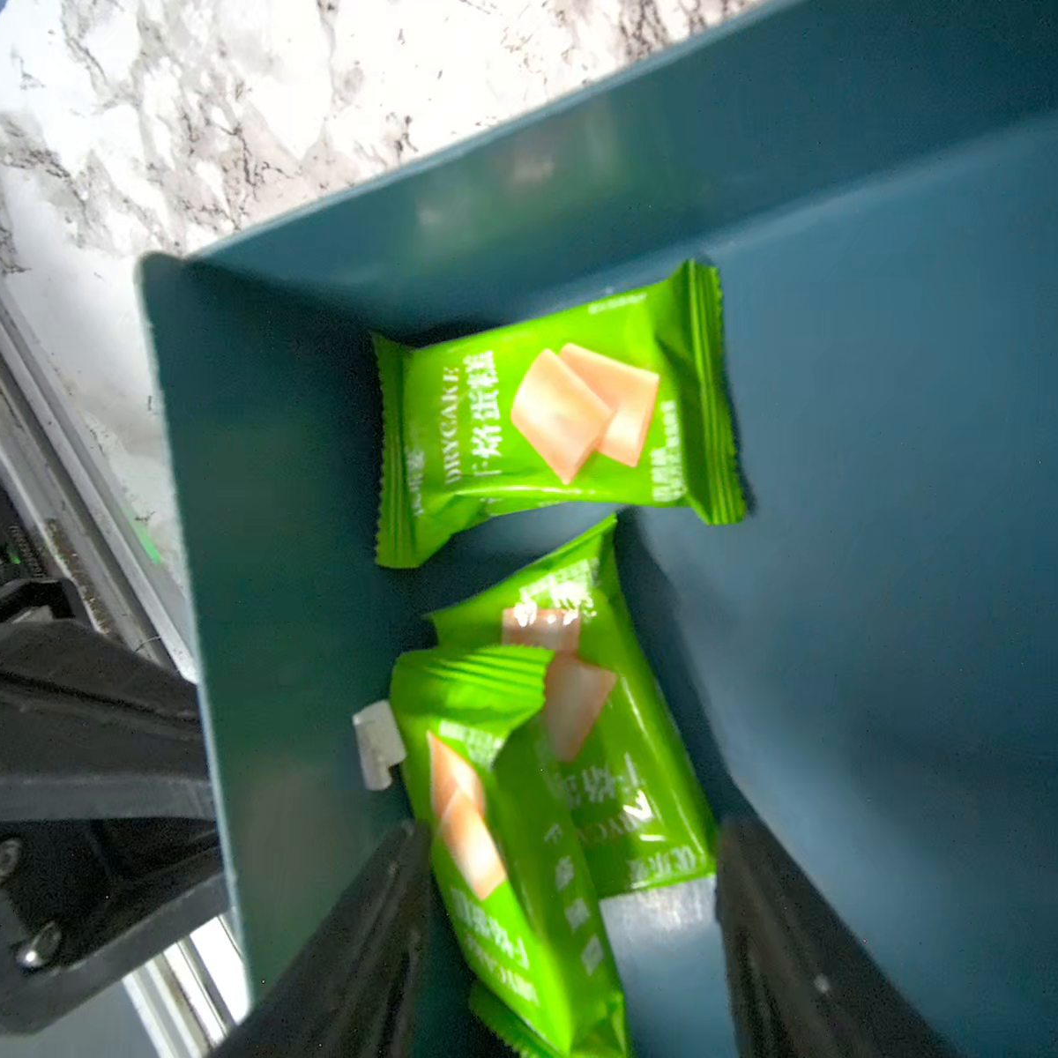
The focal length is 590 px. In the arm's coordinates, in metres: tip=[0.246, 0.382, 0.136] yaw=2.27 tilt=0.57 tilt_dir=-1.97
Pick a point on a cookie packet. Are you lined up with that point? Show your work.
Cookie packet: at (569, 406)
Where the gripper would land: (607, 785)
Gap right in the image: about -0.009 m
Gap up in the image: about 0.077 m
Image right, in the arm's axes = (cos(yaw), sin(yaw)) = (cos(2.27), sin(2.27)) = (-0.644, 0.765)
Image up, in the arm's axes = (-sin(yaw), cos(yaw)) = (-0.765, -0.644)
Move = gap right * image right + gap up * image up = -0.009 * (-0.644, 0.765) + 0.077 * (-0.765, -0.644) = (-0.053, -0.056) m
Goal = tip + move = (0.246, 0.382) + (-0.053, -0.056) = (0.193, 0.326) m
Length of the move = sqrt((-0.053)^2 + (-0.056)^2) = 0.077 m
Lined up (within 0.02 m)? 0.077 >= 0.02, so no
